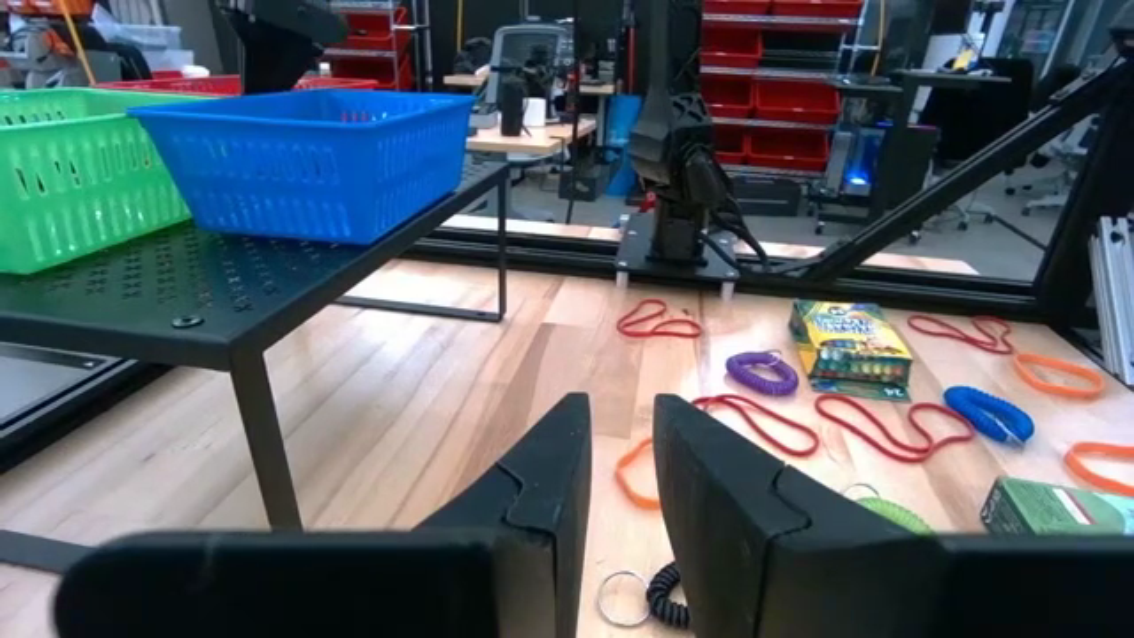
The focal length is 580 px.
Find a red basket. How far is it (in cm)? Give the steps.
Position in the image: (785, 100)
Endpoints: (752, 100), (838, 103)
Size in pixels = √((838 - 752)² + (103 - 100)²) = 86 px
Real size ≈ 55.6 cm
Distance from the camera = focal length · real size / size in pixels = 580 · 55.6 / 86 = 375.0 cm
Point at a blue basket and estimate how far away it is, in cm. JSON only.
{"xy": [305, 165], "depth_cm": 24.3}
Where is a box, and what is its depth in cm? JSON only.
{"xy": [856, 357], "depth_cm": 43.0}
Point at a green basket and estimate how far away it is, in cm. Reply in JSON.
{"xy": [89, 192], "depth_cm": 23.6}
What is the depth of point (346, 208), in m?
0.254
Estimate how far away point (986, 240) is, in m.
3.408
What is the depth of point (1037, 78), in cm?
347.3
